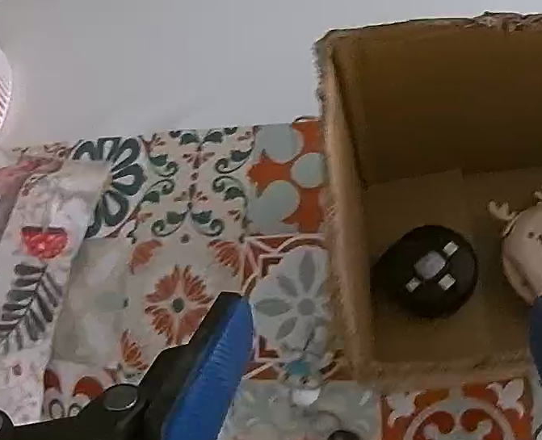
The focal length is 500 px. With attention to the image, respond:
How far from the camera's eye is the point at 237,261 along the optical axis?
1.142 feet

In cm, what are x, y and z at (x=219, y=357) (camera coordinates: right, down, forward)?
(-1.2, 2.9, 10.3)

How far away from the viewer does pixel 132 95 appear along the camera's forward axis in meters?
0.440

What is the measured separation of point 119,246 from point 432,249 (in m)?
0.238

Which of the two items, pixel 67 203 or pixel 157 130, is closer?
pixel 67 203

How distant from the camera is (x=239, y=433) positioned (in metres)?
0.303

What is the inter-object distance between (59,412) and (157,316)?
0.118 meters

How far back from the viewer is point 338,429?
0.942 feet

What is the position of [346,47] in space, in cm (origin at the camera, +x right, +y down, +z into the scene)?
(3.2, -7.7, 21.1)

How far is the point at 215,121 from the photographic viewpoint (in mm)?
401

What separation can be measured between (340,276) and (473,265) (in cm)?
13.5

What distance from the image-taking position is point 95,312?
1.193ft

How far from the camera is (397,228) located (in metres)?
0.314

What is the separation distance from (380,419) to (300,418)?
50 millimetres

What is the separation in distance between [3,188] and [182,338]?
181 mm

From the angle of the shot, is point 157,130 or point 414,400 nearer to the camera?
point 414,400

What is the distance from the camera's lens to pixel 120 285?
1.202 ft

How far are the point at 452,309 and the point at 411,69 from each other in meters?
0.139

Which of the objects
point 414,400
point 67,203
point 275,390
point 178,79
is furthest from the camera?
point 178,79

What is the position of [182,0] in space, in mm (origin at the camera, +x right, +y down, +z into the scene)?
(-101, -223, 479)

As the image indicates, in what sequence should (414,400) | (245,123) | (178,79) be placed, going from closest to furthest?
(414,400) → (245,123) → (178,79)

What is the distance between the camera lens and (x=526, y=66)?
0.699 ft

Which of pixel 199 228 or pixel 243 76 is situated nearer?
pixel 199 228
